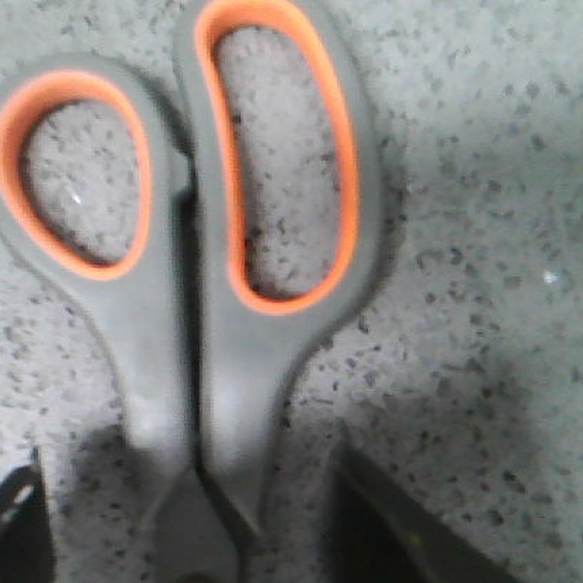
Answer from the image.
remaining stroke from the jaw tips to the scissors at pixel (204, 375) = 2.0 centimetres
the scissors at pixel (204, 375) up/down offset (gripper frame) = 1.6 centimetres up
